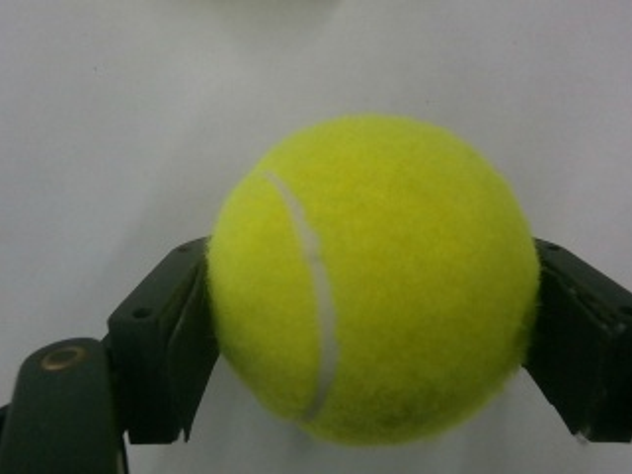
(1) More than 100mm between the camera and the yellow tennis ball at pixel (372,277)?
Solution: No.
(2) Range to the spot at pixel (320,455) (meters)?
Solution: In this image, the depth of the spot at pixel (320,455) is roughly 0.118m.
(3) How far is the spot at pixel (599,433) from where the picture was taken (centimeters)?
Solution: The depth of the spot at pixel (599,433) is 7.0cm.
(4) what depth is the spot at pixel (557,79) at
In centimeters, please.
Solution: Along the camera's viewing axis, the spot at pixel (557,79) is 14.7cm out.
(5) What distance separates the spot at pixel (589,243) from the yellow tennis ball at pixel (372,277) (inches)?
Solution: The actual distance between the spot at pixel (589,243) and the yellow tennis ball at pixel (372,277) is close to 4.3in.
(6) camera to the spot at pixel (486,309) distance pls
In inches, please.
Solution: Looking through the camera, the spot at pixel (486,309) is about 2.6in away.
